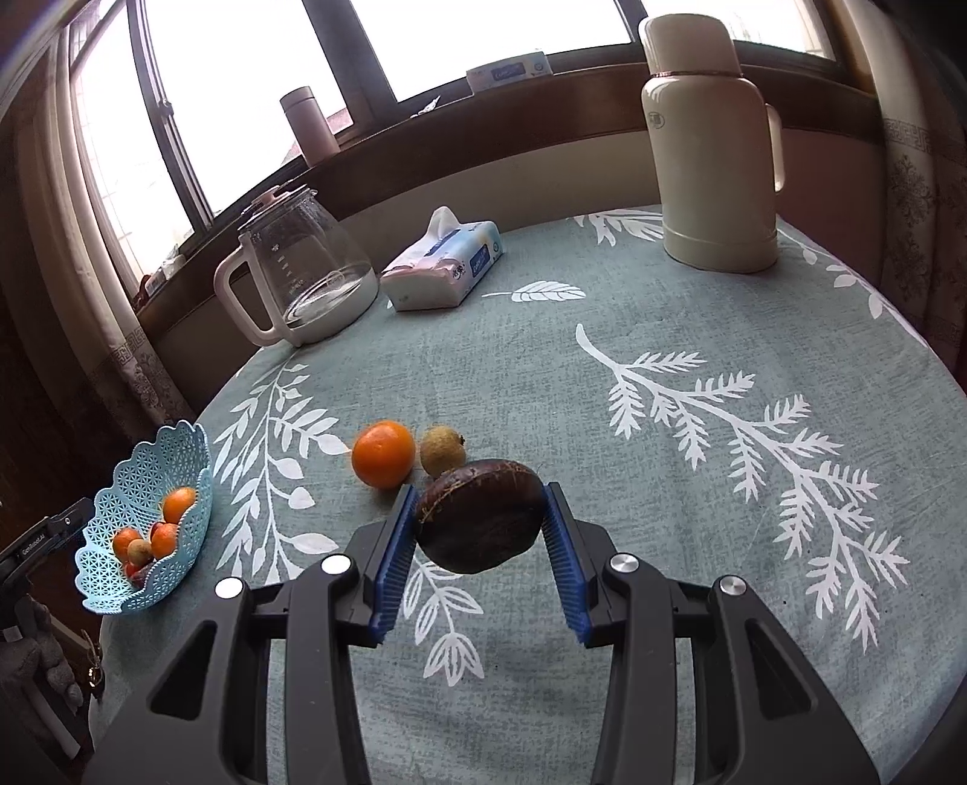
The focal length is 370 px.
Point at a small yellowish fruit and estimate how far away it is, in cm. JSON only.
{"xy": [443, 450], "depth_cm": 20.0}
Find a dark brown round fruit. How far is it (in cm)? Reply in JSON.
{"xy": [481, 523], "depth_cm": 9.9}
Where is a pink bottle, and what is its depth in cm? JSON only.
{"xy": [309, 127], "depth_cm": 46.7}
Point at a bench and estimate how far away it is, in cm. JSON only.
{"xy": [605, 423], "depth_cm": 20.1}
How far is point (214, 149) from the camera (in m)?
0.59
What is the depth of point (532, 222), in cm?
53.7
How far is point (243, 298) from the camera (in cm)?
67.8
